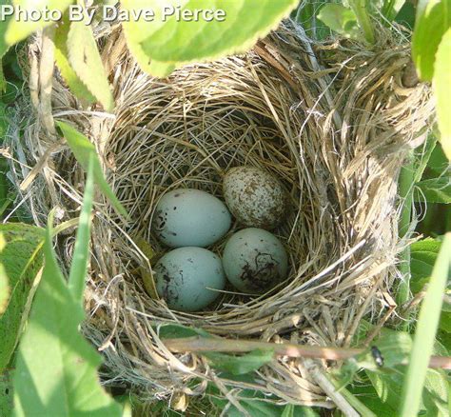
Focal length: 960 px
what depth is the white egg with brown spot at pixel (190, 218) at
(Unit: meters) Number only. 0.329
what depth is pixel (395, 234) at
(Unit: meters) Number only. 0.281
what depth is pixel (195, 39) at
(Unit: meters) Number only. 0.205
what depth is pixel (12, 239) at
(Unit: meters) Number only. 0.252
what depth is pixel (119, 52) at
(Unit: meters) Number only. 0.282
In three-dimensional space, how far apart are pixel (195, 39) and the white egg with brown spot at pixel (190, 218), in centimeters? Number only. 13.1
